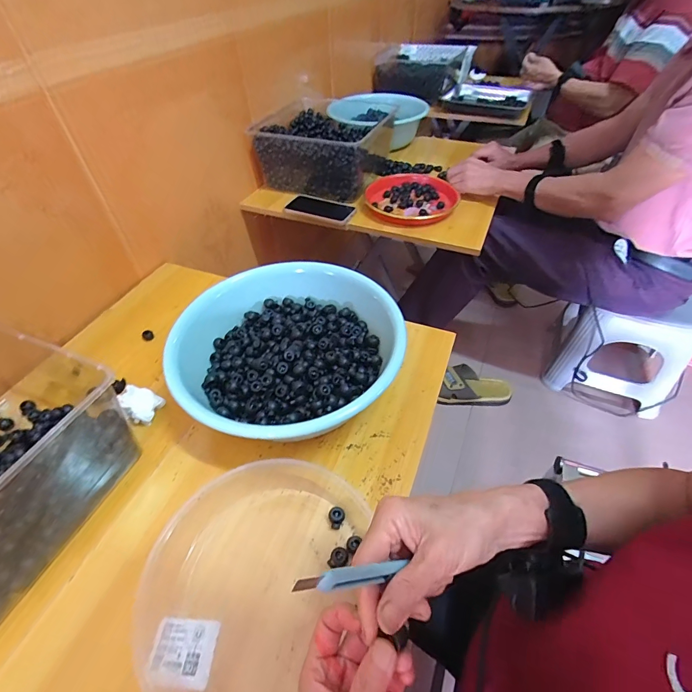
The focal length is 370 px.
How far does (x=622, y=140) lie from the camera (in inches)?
34.41

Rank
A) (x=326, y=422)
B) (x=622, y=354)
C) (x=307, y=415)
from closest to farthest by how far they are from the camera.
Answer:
1. (x=326, y=422)
2. (x=307, y=415)
3. (x=622, y=354)

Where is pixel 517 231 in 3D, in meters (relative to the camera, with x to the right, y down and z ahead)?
(0.385, -0.258, 0.836)

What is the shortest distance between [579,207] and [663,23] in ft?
2.356

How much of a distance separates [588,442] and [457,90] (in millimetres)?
1207

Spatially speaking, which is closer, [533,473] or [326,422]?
[326,422]

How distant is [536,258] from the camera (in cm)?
83.3

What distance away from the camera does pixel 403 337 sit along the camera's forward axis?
45.3cm

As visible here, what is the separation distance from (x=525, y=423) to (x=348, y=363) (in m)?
0.784

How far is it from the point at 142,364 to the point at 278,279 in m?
0.247

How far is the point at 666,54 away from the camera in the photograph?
1051 mm

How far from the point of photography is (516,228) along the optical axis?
2.742 feet

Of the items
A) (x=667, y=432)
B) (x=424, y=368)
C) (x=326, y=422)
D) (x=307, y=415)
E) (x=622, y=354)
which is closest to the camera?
(x=326, y=422)

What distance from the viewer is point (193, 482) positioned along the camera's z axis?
44.9cm

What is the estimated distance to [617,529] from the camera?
29.0 centimetres

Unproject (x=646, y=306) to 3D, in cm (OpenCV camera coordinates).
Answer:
(66.1, -8.8, 82.2)

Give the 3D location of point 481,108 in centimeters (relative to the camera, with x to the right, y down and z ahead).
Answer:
(44.8, -78.7, 123.3)

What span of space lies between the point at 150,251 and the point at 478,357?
3.442 feet

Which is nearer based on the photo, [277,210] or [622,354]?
[277,210]

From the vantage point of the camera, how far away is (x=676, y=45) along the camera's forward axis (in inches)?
40.48

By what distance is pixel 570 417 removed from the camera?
1056 mm

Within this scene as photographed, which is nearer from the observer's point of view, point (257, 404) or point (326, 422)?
point (326, 422)

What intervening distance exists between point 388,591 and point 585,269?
822mm
